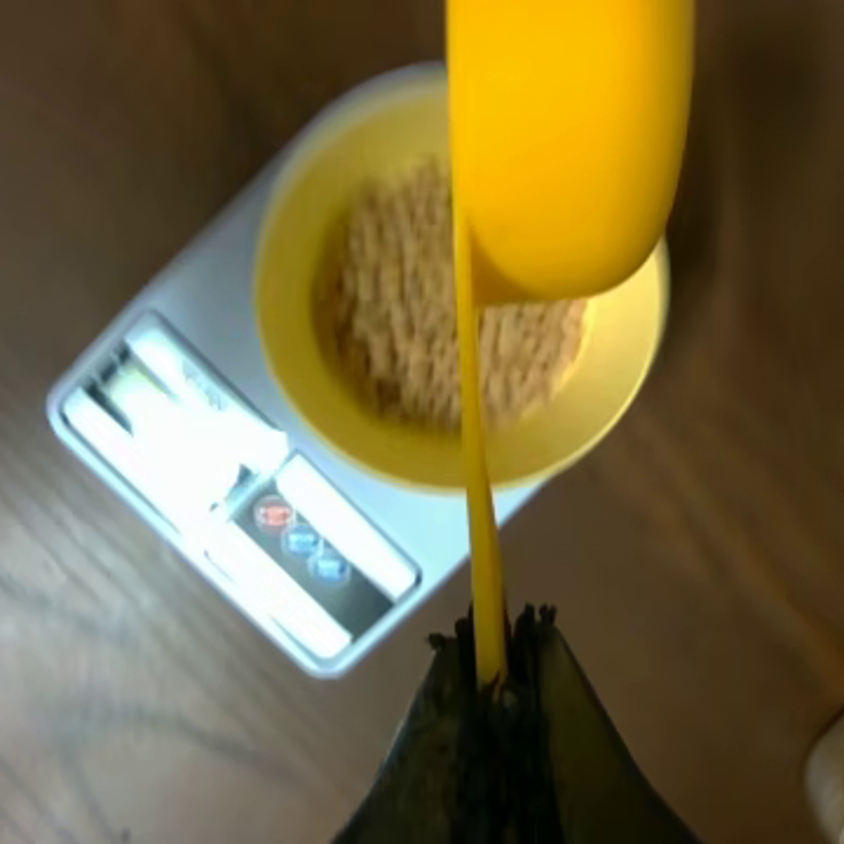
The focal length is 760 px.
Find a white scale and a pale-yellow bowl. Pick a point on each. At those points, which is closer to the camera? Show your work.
White scale: at (327, 547), depth ≈ 28.9 cm
Pale-yellow bowl: at (378, 132), depth ≈ 22.4 cm
Depths: 22.4 < 28.9
Closer: pale-yellow bowl
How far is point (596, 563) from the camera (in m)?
0.32
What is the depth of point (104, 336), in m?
0.29
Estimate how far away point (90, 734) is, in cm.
30.8
